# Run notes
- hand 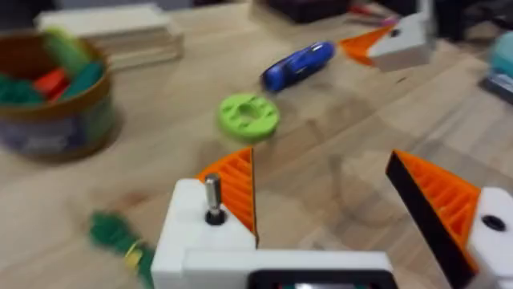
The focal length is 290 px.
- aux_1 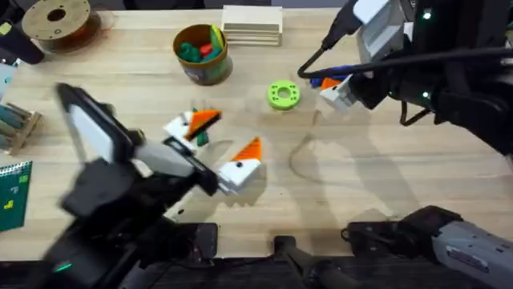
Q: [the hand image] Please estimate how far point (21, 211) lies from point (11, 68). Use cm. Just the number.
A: 16.9
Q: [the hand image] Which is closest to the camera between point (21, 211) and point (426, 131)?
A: point (21, 211)
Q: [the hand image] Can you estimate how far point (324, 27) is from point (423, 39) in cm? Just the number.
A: 50.5
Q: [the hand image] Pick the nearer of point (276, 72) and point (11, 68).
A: point (11, 68)
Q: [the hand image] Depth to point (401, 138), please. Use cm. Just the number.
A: 49.0
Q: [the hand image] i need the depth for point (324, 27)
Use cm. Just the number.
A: 73.6
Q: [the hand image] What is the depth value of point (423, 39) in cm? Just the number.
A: 27.3
